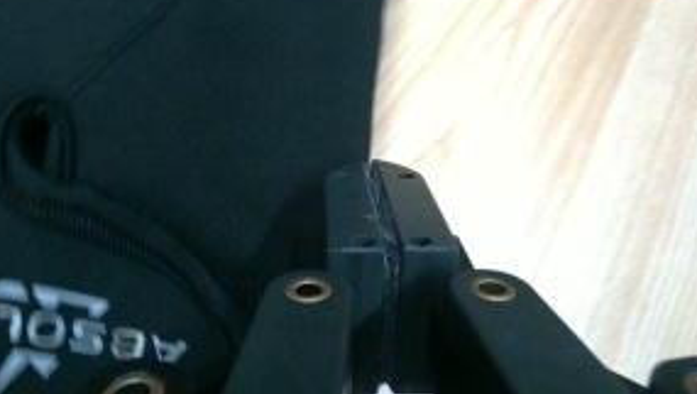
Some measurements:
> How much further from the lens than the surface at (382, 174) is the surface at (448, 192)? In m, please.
0.029 m.
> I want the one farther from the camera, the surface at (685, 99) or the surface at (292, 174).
The surface at (685, 99).
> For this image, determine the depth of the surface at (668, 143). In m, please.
0.167 m.
